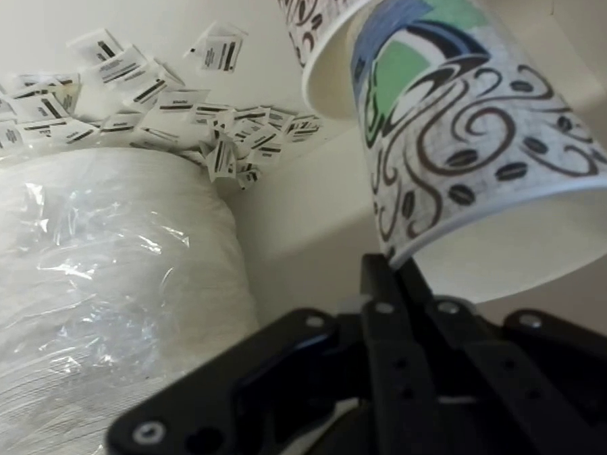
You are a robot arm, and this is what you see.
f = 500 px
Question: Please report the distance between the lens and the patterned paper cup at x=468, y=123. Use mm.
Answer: Approximately 149 mm.

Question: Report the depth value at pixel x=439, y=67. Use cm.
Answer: Approximately 16.7 cm.

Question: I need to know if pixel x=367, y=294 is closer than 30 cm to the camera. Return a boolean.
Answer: True

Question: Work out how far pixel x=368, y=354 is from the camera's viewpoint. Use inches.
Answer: Approximately 3.9 in.

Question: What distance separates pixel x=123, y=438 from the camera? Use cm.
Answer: Approximately 8.2 cm.

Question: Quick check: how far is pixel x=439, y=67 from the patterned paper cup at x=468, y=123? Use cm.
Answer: Approximately 2.9 cm.

